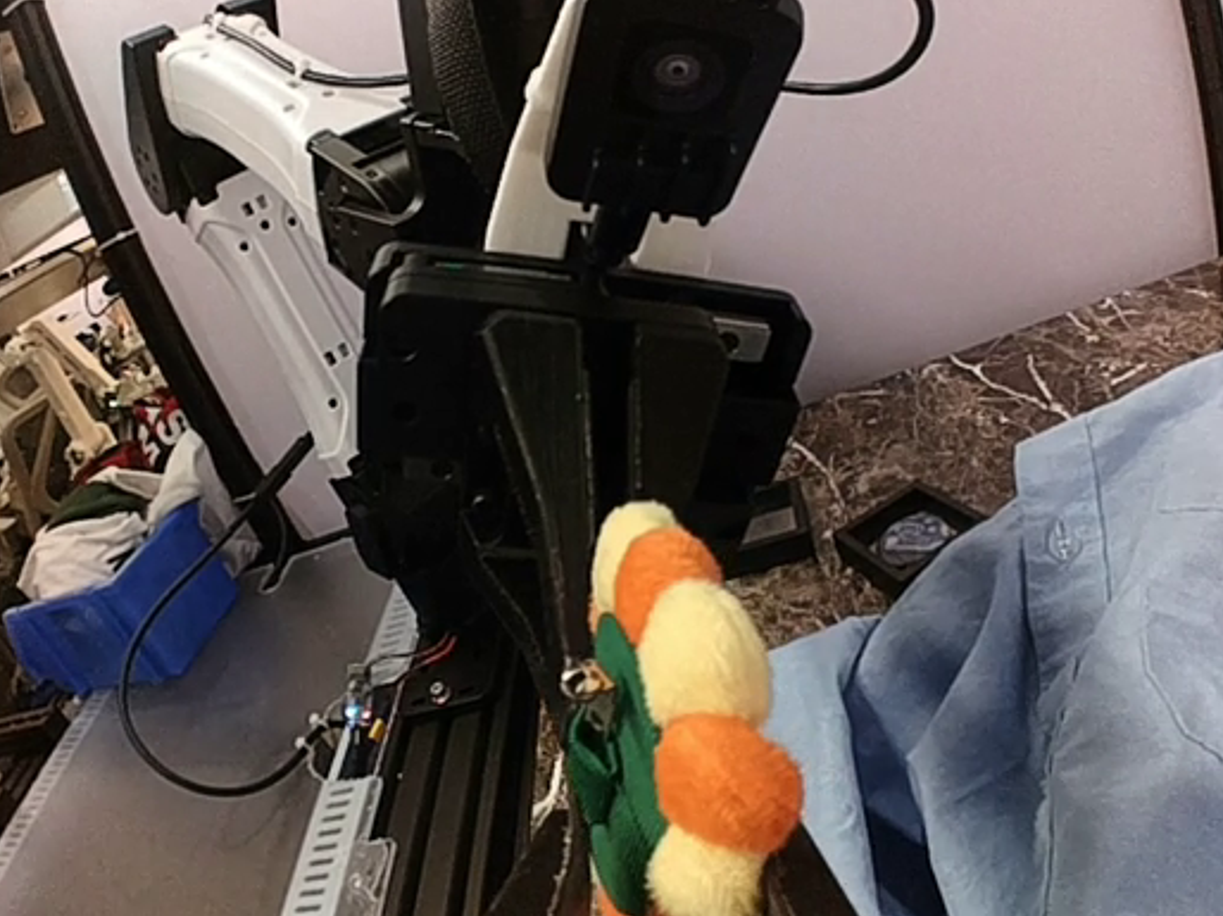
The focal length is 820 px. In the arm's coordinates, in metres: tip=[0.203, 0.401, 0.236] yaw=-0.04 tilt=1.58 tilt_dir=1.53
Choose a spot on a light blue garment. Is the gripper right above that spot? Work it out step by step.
Light blue garment: at (1081, 762)
Going straight down, the gripper lands at: (674, 843)
Gap right in the image ≈ 0.080 m
Gap up in the image ≈ 0.064 m
Image right, in the arm's axes = (cos(yaw), sin(yaw)) = (cos(-0.04), sin(-0.04)) = (0.999, -0.040)
Image up, in the arm's axes = (-sin(yaw), cos(yaw)) = (0.040, 0.999)
Move = gap right × image right + gap up × image up = 0.080 × (0.999, -0.040) + 0.064 × (0.040, 0.999) = (0.082, 0.061) m
Target = tip + move = (0.203, 0.401) + (0.082, 0.061) = (0.285, 0.462) m
Length of the move = √(0.082² + 0.061²) = 0.102 m
Lined up (within 0.02 m)? 0.102 ≥ 0.02, so no
